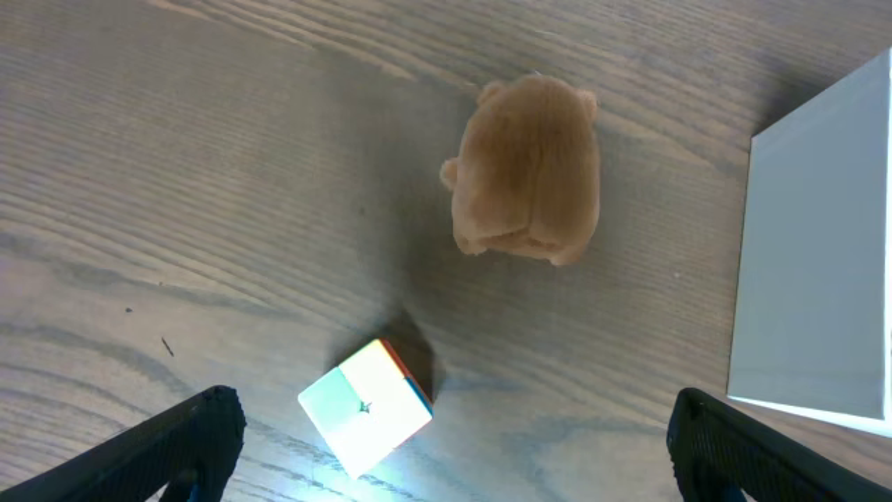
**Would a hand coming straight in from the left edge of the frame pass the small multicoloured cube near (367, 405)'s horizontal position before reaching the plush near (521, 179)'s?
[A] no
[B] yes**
B

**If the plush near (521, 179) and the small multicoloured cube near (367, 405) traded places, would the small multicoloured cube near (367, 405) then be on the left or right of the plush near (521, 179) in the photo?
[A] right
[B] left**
A

